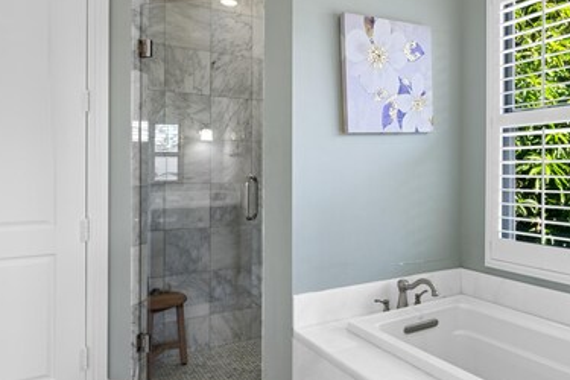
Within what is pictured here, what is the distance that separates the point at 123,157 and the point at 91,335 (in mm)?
875

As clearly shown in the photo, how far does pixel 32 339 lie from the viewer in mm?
2520

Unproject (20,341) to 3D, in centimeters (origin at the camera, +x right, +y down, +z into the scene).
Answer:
(-118, 68, 249)

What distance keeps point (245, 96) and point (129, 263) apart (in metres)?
1.00

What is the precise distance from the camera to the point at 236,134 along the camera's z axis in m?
2.64

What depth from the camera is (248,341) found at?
2596mm

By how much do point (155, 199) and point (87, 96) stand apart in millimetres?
602

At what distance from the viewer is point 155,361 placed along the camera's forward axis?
2774 mm

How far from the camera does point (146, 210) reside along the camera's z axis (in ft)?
8.96

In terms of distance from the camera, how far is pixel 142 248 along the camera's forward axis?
2728mm

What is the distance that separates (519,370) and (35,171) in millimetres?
2355

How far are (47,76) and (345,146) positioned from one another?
1418 mm

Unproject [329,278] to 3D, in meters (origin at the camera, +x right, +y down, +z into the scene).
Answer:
(0.21, 0.42, 2.47)

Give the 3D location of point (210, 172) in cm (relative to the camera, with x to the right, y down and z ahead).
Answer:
(-38, -9, 273)

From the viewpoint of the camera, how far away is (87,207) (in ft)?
8.53

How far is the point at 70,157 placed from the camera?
2.55m

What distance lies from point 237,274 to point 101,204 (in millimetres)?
749

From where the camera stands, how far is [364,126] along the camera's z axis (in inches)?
97.6
